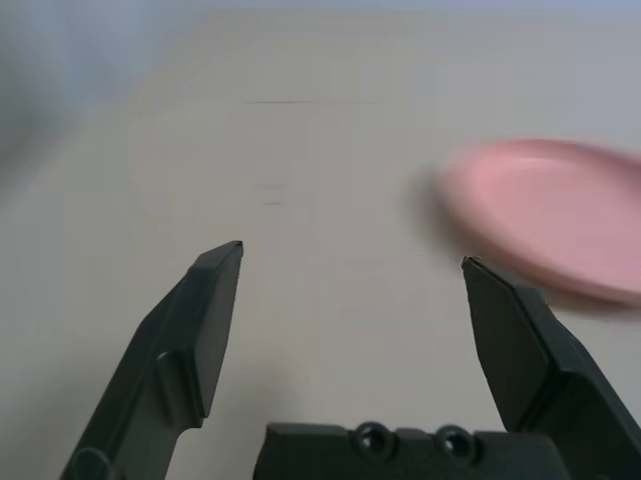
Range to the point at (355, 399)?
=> 18.3cm
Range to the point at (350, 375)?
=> 19.2cm
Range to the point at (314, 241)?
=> 26.8cm
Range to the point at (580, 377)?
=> 7.6cm
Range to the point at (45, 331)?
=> 21.8cm
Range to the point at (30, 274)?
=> 25.2cm
